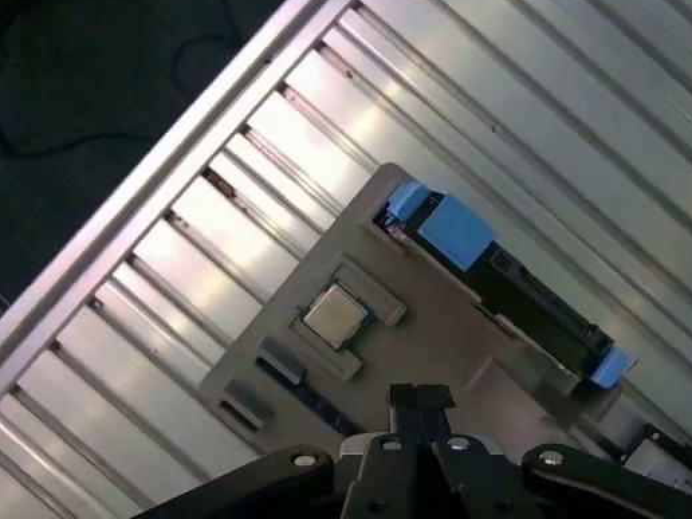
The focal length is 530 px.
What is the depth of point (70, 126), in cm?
119.1
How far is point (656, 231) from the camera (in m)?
0.381
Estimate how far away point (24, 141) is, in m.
1.187
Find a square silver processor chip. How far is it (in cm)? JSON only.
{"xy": [335, 317], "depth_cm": 35.1}
